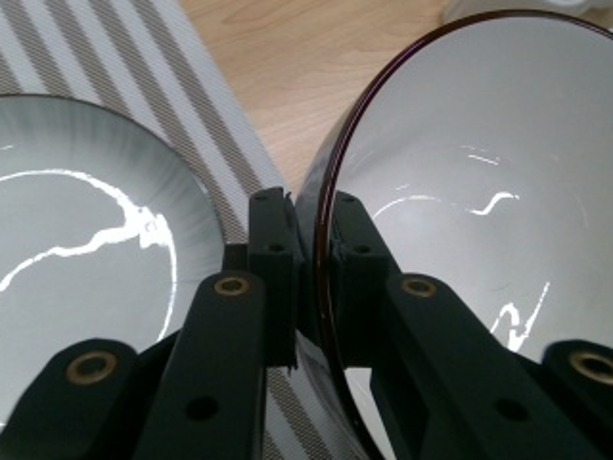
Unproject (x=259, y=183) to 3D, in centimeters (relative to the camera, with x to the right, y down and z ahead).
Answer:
(-2.8, -2.8, 24.4)

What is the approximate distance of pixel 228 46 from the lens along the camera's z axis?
25.4cm

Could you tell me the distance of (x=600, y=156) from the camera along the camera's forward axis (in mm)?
145

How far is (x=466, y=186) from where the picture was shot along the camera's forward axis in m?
0.15

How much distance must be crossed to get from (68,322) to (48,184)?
0.233 feet

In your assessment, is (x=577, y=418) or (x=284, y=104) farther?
(x=284, y=104)

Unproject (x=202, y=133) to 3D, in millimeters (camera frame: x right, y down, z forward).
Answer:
(-61, -57, 238)

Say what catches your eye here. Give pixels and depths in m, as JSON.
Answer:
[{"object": "ribbed plate", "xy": [31, 259], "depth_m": 0.196}, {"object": "tilted bowl", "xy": [489, 192], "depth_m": 0.158}]

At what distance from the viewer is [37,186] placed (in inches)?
7.83

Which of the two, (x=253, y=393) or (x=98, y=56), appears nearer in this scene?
(x=253, y=393)

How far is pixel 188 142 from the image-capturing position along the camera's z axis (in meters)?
0.23

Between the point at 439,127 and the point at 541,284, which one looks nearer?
the point at 439,127

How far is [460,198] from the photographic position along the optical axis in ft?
0.51

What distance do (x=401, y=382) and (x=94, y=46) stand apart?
24.7 cm

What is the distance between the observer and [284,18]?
0.27 m

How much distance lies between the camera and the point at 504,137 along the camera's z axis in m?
0.14

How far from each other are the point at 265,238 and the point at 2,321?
177 millimetres

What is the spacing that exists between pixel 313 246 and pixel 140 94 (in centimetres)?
19.4
